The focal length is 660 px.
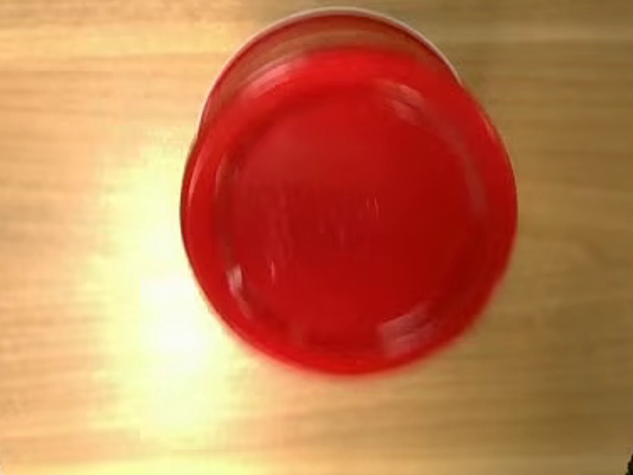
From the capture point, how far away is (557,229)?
0.237 meters

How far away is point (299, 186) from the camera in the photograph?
0.121 meters

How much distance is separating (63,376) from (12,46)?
0.121m

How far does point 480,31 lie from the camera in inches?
8.68

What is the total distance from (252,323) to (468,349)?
0.142m

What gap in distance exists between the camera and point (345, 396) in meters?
0.252

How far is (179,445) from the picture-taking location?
0.843 feet

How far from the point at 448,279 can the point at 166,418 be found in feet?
0.540

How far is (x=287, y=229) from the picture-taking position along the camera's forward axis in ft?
0.401

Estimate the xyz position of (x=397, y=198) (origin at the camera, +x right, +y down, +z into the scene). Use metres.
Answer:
(0.015, -0.007, 0.122)

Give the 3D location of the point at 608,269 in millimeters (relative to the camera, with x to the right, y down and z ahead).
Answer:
(106, 12, 241)

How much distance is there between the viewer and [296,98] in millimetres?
117

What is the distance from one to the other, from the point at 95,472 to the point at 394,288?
0.188 meters

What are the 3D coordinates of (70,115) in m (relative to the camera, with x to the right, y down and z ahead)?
(-0.085, -0.042, 0.226)

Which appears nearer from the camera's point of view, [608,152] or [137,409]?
[608,152]

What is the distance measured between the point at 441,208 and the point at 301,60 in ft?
0.121

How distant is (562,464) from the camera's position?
10.21 inches

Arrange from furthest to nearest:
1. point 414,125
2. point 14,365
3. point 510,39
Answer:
point 14,365 → point 510,39 → point 414,125

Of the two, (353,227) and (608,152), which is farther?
(608,152)

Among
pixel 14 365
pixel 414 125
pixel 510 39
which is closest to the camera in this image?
pixel 414 125

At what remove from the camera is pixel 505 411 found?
0.254 metres
